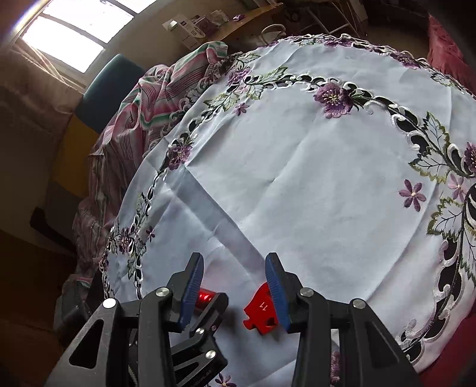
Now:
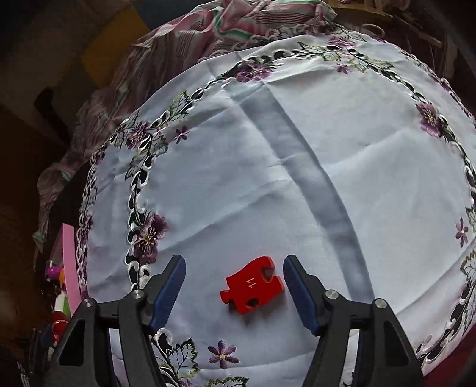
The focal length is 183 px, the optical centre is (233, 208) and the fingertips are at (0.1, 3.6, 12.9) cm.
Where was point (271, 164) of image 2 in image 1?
[207, 238]
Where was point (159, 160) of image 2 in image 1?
[144, 258]
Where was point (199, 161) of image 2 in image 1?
[168, 250]
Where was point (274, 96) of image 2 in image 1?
[194, 177]
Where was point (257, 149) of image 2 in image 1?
[197, 228]
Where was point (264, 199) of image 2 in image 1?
[209, 267]
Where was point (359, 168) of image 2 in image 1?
[268, 208]
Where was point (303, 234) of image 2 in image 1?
[240, 284]
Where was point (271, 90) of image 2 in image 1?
[191, 171]
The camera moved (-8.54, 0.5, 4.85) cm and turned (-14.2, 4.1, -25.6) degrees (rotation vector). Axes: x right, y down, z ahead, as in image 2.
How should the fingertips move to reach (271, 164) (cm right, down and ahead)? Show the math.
Match in image 1: (207, 238)
Lens distortion: small
Without the rotation = (207, 238) rotated by (14.2, -4.1, 25.6) degrees = (193, 177)
Parallax in x = 193 - 271 = -78 px
Pixels from centre = 193 - 233 = -40 px
Depth = (focal length * move right - pixels from centre * move ahead) / parallax = (183 * (-8.54) - (-40) * 4.85) / (-78) = (-1562.82 - (-194)) / (-78) = -1368.82 / (-78) = 17.5 cm
Right of the camera = (x - centre x) * depth / focal length = (271 - 233) * 17.5 / 183 = 3.6 cm
Down from the camera = (y - centre y) * depth / focal length = (164 - 208) * 17.5 / 183 = -4.2 cm
From the fingertips = (right, down, depth) - fingertips = (3.6, -4.2, 17.5) - (0.1, 3.6, 12.9) = (3.5, -7.8, 4.6) cm
Between the fingers? no
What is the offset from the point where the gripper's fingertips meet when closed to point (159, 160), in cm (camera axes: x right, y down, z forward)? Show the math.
Match in image 1: (144, 258)
Lens distortion: too large to triangulate
Depth ≈ 24.0 cm
Right of the camera ≈ -10.7 cm
Down from the camera ≈ -6.9 cm
From the fingertips = (right, down, depth) - fingertips = (-10.7, -6.9, 24.0) - (0.1, 3.6, 12.9) = (-10.8, -10.5, 11.1) cm
Between the fingers? no
